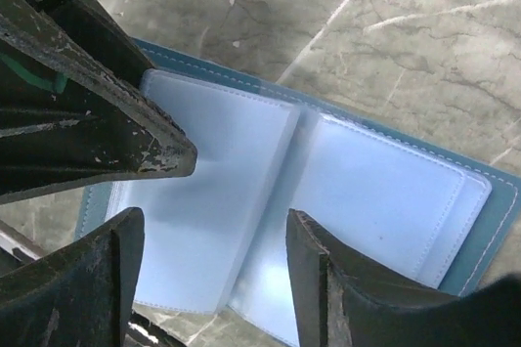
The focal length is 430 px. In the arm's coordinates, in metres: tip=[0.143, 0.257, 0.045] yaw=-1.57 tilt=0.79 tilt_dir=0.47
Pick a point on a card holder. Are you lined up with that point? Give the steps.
Card holder: pixel (203, 206)
Going straight down, the gripper lands at: (231, 210)
Offset right in the image ≈ -0.010 m
Offset up in the image ≈ 0.001 m
Image right, in the arm's axes = (cos(yaw), sin(yaw)) = (cos(-1.57), sin(-1.57)) = (0.001, -1.000)
Image up, in the arm's axes = (-sin(yaw), cos(yaw)) = (1.000, 0.001)
Move = offset right × image right + offset up × image up = -0.010 × (0.001, -1.000) + 0.001 × (1.000, 0.001) = (0.001, 0.010) m
Goal = tip + move = (0.143, 0.257) + (0.001, 0.010) = (0.144, 0.267) m
Distance to move = √(0.001² + 0.010²) = 0.010 m
Lined up (within 0.02 m)? 0.010 < 0.02, so yes
